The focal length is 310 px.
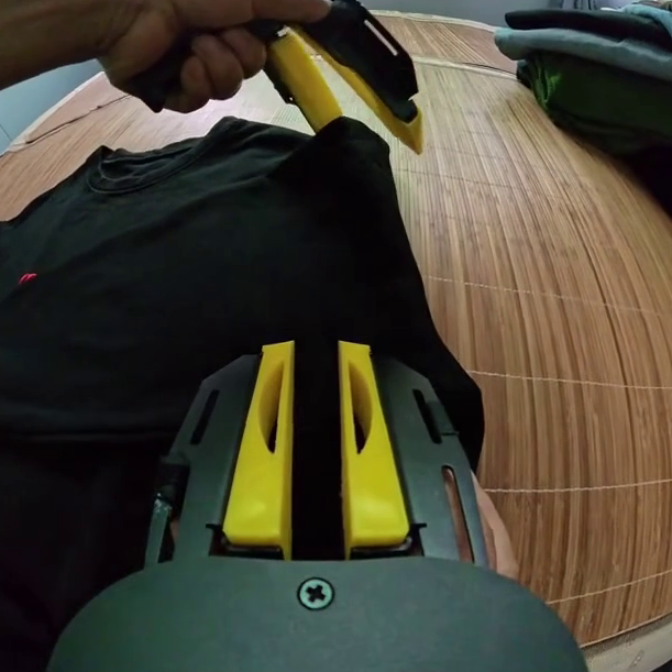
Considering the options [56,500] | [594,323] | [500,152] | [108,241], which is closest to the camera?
[56,500]

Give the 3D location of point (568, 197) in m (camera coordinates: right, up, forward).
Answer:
(0.391, 0.238, 0.412)

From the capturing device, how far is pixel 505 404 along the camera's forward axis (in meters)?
0.27

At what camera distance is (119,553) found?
198mm

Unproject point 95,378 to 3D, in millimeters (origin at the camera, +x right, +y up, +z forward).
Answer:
(-273, -44, 283)

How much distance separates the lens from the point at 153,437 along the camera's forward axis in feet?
0.82

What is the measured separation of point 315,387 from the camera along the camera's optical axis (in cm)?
26.0

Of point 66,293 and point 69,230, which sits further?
point 69,230

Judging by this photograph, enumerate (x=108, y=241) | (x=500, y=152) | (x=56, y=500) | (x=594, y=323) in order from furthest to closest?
(x=500, y=152), (x=108, y=241), (x=594, y=323), (x=56, y=500)

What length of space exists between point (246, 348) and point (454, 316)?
0.714ft

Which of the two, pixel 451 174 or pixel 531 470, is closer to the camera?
pixel 531 470

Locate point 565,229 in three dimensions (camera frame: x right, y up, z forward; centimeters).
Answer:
(34.4, 16.4, 37.9)

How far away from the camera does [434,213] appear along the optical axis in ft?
1.28

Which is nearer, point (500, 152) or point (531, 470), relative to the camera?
point (531, 470)

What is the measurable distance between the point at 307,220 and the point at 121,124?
2.675 feet

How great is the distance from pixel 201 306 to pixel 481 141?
0.56 metres

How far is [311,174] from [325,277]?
182 millimetres

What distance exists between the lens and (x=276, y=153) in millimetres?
458

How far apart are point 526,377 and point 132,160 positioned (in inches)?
30.33

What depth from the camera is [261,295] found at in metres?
0.32

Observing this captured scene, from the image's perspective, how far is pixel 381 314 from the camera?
0.967 feet

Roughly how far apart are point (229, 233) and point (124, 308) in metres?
0.16

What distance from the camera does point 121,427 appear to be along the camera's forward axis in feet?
0.84
